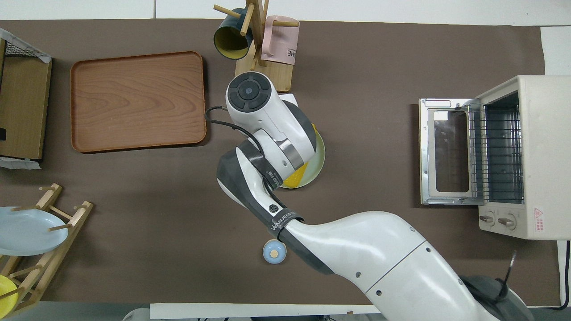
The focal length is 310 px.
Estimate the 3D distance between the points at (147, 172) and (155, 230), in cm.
16.0
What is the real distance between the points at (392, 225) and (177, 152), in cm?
64.0
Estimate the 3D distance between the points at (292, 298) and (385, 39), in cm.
77.4
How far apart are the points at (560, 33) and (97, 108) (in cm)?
134.5
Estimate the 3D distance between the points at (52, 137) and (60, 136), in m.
0.021
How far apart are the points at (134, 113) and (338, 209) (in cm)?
62.7
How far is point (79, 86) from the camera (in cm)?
87.2
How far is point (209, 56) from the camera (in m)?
0.881
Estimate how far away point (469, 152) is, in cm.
81.6
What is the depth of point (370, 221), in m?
0.405
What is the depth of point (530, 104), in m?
0.667
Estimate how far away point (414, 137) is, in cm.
84.5
